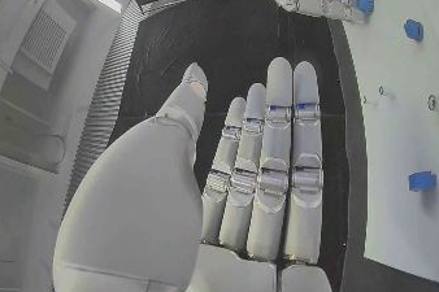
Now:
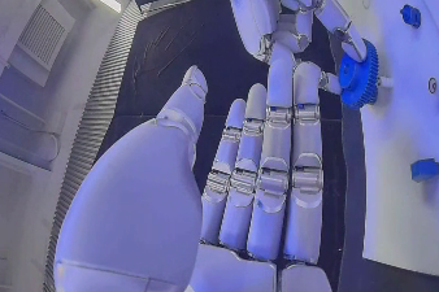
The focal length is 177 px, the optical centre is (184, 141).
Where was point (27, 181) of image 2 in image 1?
[34, 184]
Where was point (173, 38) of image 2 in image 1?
[175, 37]
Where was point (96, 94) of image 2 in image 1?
[100, 95]
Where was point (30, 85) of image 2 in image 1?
[33, 89]
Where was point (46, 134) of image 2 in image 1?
[51, 137]
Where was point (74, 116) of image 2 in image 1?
[78, 118]
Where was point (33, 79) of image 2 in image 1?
[36, 83]
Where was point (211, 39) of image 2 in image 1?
[213, 37]
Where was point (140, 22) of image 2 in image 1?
[142, 22]
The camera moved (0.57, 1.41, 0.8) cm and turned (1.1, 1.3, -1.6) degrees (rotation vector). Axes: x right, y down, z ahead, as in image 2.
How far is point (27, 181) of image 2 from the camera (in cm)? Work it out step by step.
In image 1: (34, 184)
Lens distortion: too large to triangulate
Depth ≈ 134.3 cm
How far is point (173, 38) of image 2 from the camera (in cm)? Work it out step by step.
In image 1: (175, 37)
Lens distortion: too large to triangulate
Depth ≈ 113.6 cm
